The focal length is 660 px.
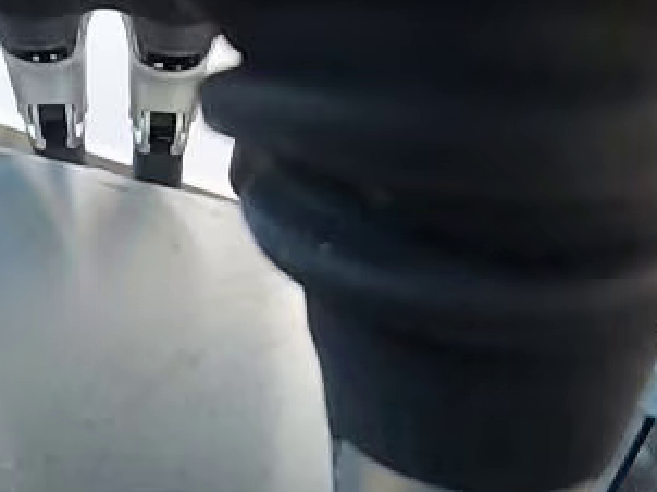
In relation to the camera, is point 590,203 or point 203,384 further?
point 203,384

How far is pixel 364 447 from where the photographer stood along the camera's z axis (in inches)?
2.68

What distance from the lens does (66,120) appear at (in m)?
0.15

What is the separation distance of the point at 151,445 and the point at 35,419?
1.8 cm

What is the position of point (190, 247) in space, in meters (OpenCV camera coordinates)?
(-0.022, 0.000, 0.104)

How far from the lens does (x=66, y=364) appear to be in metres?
0.10

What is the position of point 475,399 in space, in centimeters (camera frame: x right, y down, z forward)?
(1.3, 1.4, 6.4)

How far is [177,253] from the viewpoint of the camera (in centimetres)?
10.4

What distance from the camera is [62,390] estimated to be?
0.10 metres

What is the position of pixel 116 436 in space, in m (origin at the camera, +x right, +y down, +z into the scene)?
(-0.033, 0.030, 0.098)

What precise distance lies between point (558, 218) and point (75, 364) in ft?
0.23

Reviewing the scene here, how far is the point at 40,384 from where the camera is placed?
0.307 ft

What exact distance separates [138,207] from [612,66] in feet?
0.23

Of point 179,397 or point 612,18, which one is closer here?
point 612,18

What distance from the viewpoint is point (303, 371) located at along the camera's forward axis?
4.14 inches

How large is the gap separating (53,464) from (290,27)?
7.6 centimetres

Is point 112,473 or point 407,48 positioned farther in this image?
point 112,473

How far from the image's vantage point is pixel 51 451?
9.3cm

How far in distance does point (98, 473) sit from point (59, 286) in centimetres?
3.0

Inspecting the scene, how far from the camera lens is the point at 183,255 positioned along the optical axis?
4.09 inches

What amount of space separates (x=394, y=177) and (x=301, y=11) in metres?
0.01
